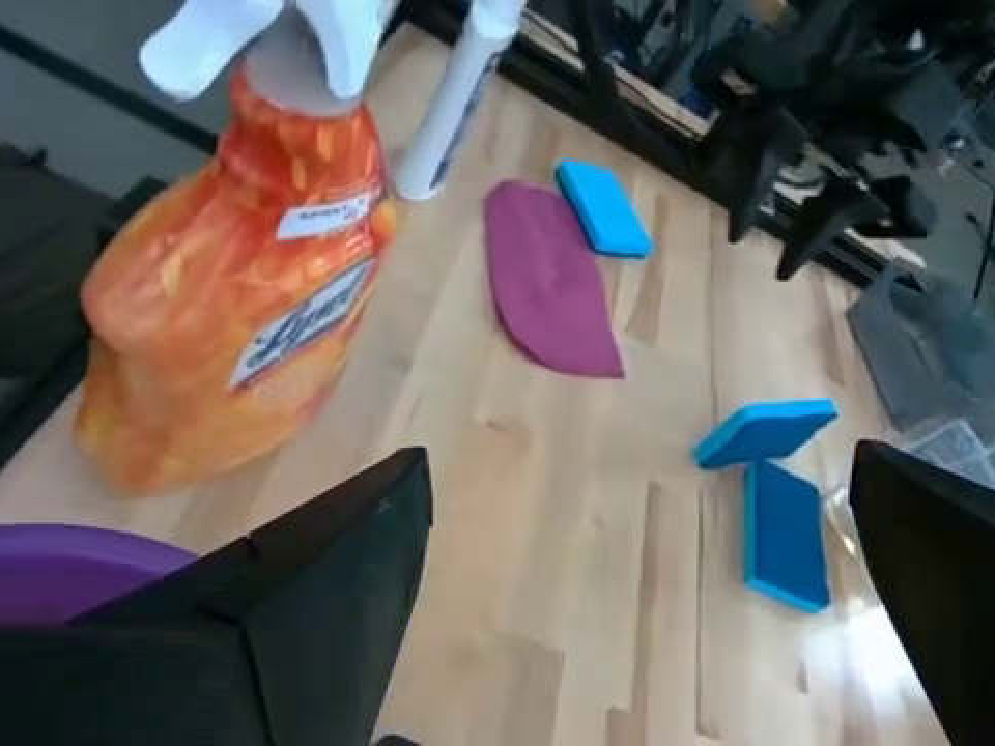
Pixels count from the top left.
Along the tool's up/down axis, how far is the purple bucket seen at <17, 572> from the gripper's pointing line?
Answer:
down: 5.1 cm
am I lined up on the magenta cloth seen at <546, 282> to within 4 cm
Reply YES or NO.
Answer:
NO
sideways move needed to align with the purple bucket?
Answer:
left: 15.4 cm
What distance is the orange spray bottle from the robot's fingertips?
Answer:
19.4 cm
What's the approach distance from the fingertips to the magenta cloth seen at <546, 282>?
Answer:
43.1 cm
